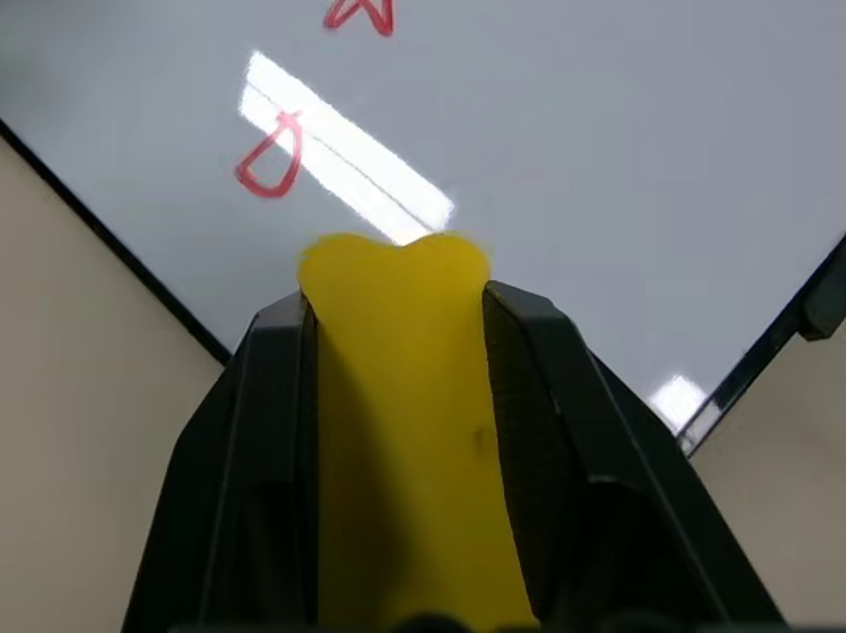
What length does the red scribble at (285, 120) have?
2.1 centimeters
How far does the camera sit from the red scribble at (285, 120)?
16.4 centimeters
